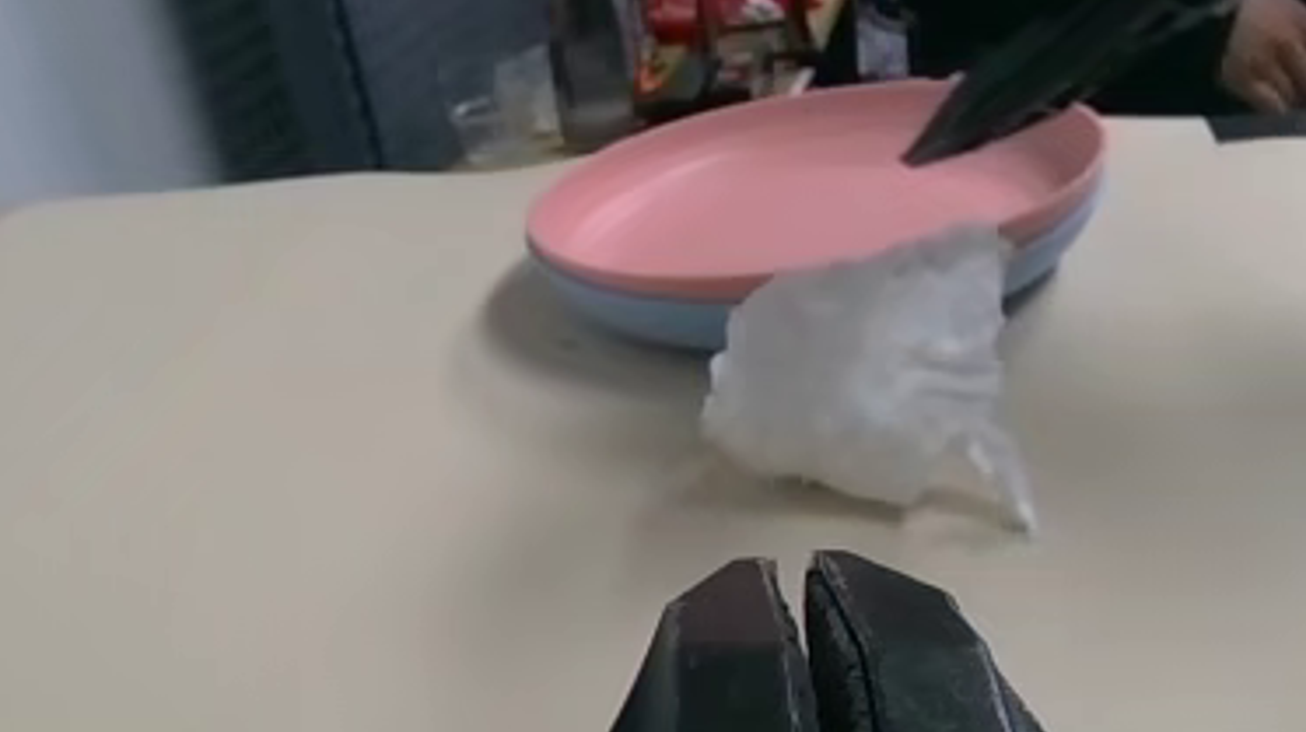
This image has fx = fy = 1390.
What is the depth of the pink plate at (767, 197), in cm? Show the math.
Physical size ≈ 19.8 cm
Endpoints: (530, 243), (1101, 133)
Size in pixels = sqrt((1101 - 530)^2 + (243 - 133)^2) = 581 px
Depth = focal length * physical size / size in pixels = 1390 * 19.8 / 581 = 47.4 cm
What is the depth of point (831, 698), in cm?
7.7
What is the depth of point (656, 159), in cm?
53.8
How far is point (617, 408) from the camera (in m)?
0.406
